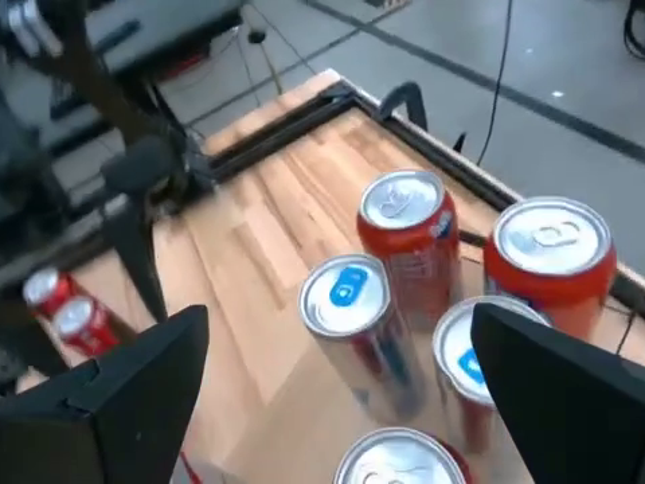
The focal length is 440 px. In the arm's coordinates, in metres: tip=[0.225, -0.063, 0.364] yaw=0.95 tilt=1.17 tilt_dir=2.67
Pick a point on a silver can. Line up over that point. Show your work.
Silver can: at (395, 456)
Going straight down, the gripper lands at: (413, 462)
Error right in the image ≈ -0.007 m
Error up in the image ≈ 0.003 m
Image right, in the arm's axes = (cos(yaw), sin(yaw)) = (cos(0.95), sin(0.95)) = (0.582, 0.813)
Image up, in the arm's axes = (-sin(yaw), cos(yaw)) = (-0.813, 0.582)
Move = error right × image right + error up × image up = -0.007 × (0.582, 0.813) + 0.003 × (-0.813, 0.582) = (-0.007, -0.004) m
New position = tip + move = (0.225, -0.063) + (-0.007, -0.004) = (0.218, -0.067) m
Distance to move = √((-0.007)² + (-0.004)²) = 0.008 m
Lined up before moving (within 0.02 m)? 0.008 < 0.02, so yes
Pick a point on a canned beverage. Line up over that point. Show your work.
Canned beverage: at (351, 317)
Going straight down, the gripper lands at: (413, 462)
Error right in the image ≈ -0.018 m
Error up in the image ≈ 0.067 m
Image right, in the arm's axes = (cos(yaw), sin(yaw)) = (cos(0.95), sin(0.95)) = (0.582, 0.813)
Image up, in the arm's axes = (-sin(yaw), cos(yaw)) = (-0.813, 0.582)
Move = error right × image right + error up × image up = -0.018 × (0.582, 0.813) + 0.067 × (-0.813, 0.582) = (-0.065, 0.024) m
New position = tip + move = (0.225, -0.063) + (-0.065, 0.024) = (0.160, -0.039) m
Distance to move = √((-0.065)² + 0.024²) = 0.069 m
Lined up before moving (within 0.02 m)? 0.069 ≥ 0.02, so no
